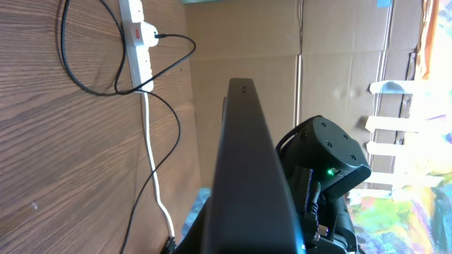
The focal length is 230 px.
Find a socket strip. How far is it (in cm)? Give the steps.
Pixel: (140, 31)
Endpoints: (126, 43), (157, 38)
Apparent size = √((157 - 126)² + (43 - 38)²) = 31 px
Physical size ≈ 6.8 cm
Distance = focal length × physical size / apparent size = 230 × 6.8 / 31 = 50.5 cm
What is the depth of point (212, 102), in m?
0.987
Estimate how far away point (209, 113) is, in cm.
100.2
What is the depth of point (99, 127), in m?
0.416
